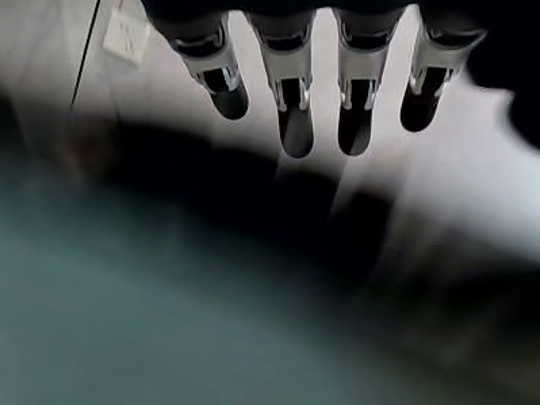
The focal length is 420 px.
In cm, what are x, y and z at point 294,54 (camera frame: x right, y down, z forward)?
(0.9, -5.2, 15.9)

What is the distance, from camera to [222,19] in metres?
0.132

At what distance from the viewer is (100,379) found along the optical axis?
0.223 metres

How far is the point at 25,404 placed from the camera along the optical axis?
204 millimetres

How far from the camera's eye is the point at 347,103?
0.187 meters

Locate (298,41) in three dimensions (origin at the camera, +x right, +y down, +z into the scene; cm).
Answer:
(1.0, -5.3, 14.8)

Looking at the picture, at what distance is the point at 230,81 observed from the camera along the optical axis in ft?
0.581

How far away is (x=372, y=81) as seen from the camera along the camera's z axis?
0.172 metres

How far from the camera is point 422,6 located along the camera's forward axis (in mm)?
68

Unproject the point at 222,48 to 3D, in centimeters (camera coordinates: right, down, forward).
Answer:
(-1.5, -5.2, 15.5)

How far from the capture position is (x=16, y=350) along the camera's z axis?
0.759 feet

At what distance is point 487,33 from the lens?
0.067 metres
